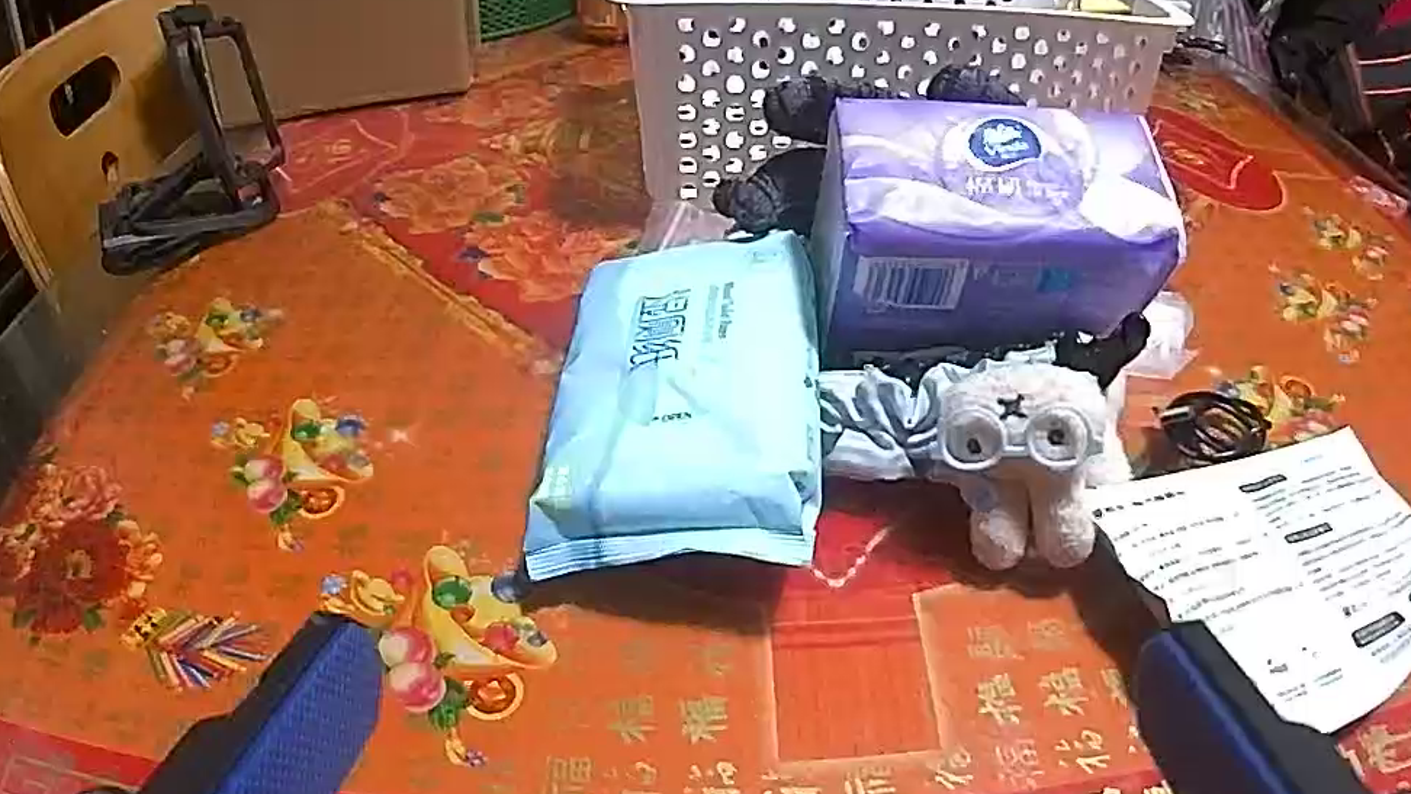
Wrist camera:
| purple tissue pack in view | yes |
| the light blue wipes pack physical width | 8.6 centimetres |
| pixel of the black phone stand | (215, 150) |
